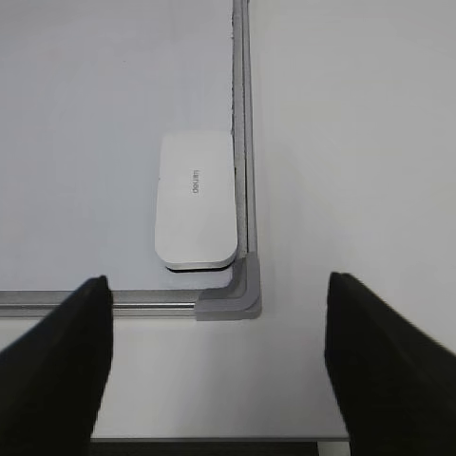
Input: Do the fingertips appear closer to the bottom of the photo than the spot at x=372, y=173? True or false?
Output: true
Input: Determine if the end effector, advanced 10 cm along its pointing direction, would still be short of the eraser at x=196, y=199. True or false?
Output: true
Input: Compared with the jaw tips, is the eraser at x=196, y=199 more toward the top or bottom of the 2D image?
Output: top
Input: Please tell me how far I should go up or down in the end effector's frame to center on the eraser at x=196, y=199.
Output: 7.3 cm down
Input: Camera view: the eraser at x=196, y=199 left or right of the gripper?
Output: left
